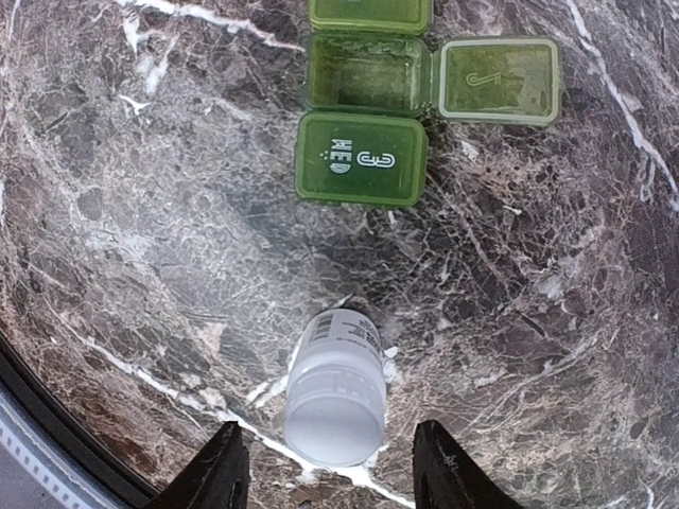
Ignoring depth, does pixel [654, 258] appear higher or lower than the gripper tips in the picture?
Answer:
higher
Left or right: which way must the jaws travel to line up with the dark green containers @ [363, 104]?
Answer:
right
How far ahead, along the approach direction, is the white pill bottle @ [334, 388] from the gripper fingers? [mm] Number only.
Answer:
6
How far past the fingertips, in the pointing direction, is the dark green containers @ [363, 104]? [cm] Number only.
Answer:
6.7
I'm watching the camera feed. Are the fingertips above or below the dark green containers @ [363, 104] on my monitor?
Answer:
below
